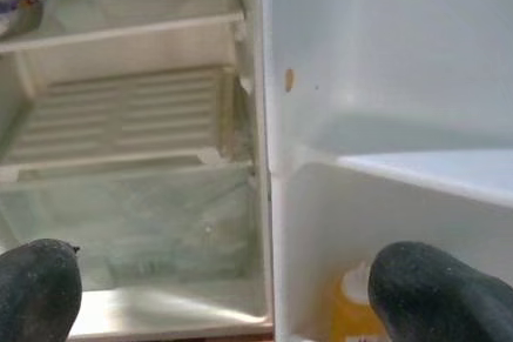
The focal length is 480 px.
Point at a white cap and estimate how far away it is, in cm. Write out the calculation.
Position in the image: (355, 282)
Edges: (354, 302), (356, 266)
Apparent span = √((356 − 354)² + (302 − 266)²) = 36 px
Real span ≈ 3.3 cm
Depth = focal length × real span ÷ apparent span = 480 × 3.3 ÷ 36 = 44.0 cm
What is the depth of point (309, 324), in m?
0.466
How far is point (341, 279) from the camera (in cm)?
44.7
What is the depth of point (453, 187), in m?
0.286
